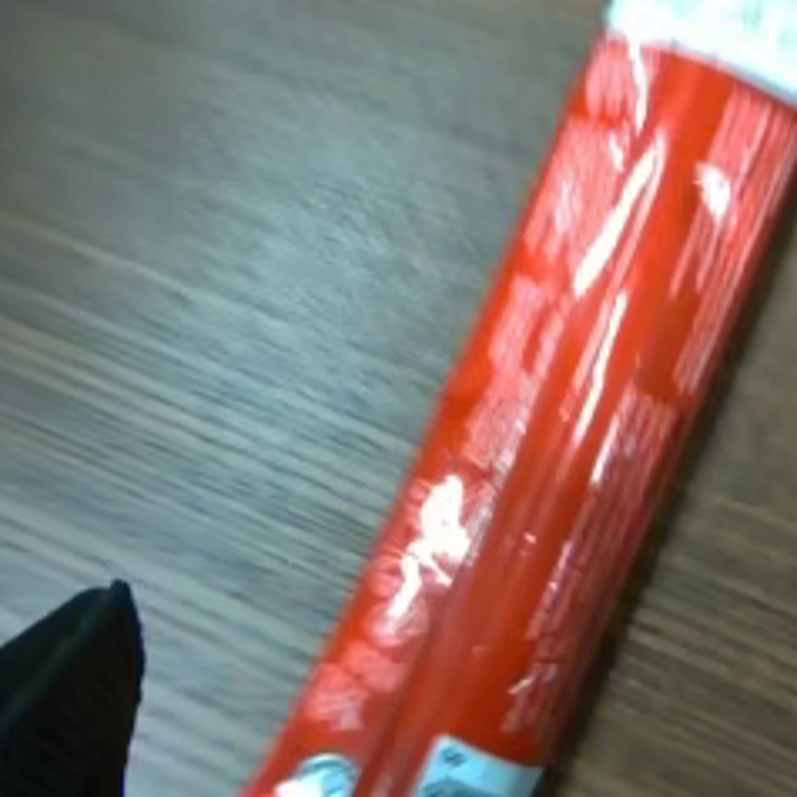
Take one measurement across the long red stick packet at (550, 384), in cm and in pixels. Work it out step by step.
Physical size ≈ 2.9 cm
Edge pixels: (466, 344), (687, 450)
Size in pixels = √((687 − 466)² + (450 − 344)²) = 245 px
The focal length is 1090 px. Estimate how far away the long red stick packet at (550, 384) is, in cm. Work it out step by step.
Distance from the camera = focal length × physical size ÷ size in pixels = 1090 × 2.9 ÷ 245 = 12.9 cm
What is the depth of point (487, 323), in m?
0.134
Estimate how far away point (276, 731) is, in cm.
13.2
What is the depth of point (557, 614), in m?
0.121
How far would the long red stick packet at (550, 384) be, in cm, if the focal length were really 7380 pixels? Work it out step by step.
Distance from the camera = focal length × physical size ÷ size in pixels = 7380 × 2.9 ÷ 245 = 87.4 cm
